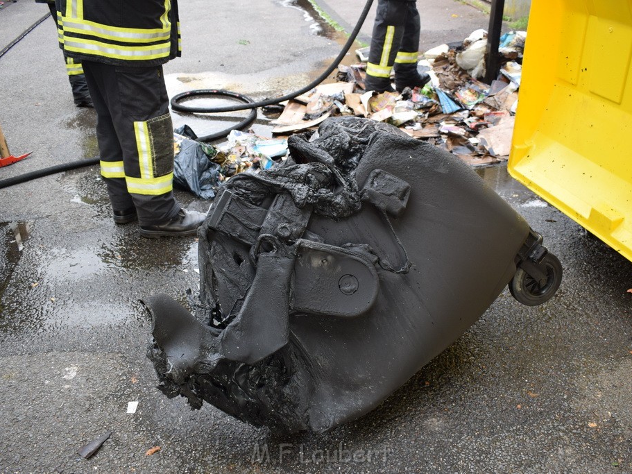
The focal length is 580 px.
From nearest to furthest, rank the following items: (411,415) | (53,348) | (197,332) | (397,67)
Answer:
(197,332) → (411,415) → (53,348) → (397,67)

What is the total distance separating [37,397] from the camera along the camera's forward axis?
2.15 meters

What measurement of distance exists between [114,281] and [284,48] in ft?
15.0

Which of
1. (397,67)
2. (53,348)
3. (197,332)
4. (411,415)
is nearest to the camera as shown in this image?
(197,332)

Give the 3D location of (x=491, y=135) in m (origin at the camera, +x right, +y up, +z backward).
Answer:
(1.21, 0.70, -4.01)

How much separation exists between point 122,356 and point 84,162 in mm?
2115

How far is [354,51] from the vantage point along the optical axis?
6415mm

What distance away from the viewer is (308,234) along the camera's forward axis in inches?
68.7

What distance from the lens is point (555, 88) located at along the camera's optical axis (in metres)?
2.59

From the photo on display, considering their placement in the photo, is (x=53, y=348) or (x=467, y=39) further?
(x=467, y=39)

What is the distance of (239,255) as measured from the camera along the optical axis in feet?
6.04

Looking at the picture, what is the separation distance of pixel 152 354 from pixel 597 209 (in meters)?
1.78

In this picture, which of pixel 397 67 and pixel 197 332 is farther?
pixel 397 67

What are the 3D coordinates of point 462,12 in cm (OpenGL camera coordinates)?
(189, 289, -751)

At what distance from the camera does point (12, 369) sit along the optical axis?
2.31 m

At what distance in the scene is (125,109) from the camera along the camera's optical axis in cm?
288

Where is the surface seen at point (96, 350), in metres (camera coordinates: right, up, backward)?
(-0.89, -0.46, -2.38)

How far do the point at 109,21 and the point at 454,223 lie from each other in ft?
6.33

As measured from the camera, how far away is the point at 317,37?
7063 mm

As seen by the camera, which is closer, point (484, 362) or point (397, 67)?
point (484, 362)

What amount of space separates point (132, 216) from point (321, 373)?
1953mm

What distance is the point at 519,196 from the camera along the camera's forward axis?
10.9 ft

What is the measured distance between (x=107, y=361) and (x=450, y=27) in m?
6.01
